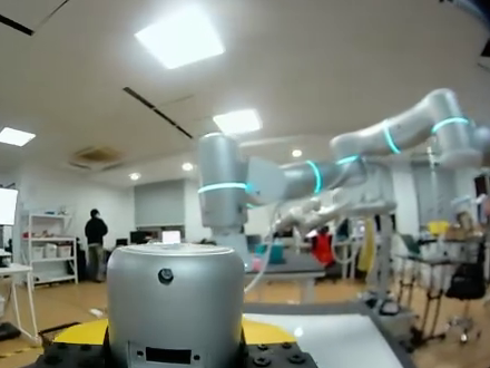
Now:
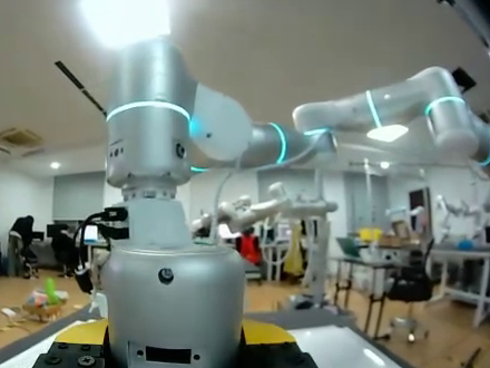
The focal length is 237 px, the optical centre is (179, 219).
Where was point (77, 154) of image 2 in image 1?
[155, 165]
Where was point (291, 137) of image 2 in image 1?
[325, 170]
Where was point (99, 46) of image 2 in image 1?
[161, 70]
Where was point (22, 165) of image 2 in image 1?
[102, 178]
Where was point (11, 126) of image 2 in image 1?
[88, 145]
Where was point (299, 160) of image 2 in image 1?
[335, 185]
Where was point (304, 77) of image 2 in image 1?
[355, 74]
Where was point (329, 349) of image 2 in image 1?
[346, 329]
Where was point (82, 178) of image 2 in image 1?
[162, 187]
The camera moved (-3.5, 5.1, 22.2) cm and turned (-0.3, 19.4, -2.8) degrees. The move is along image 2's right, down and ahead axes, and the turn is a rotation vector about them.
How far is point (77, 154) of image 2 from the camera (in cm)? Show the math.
Same point in image 1: (155, 165)
Lens distortion: too large to triangulate
Depth ≈ 435.0 cm
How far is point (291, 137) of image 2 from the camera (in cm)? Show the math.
Same point in image 1: (325, 170)
Lens distortion: too large to triangulate
Depth ≈ 43.3 cm
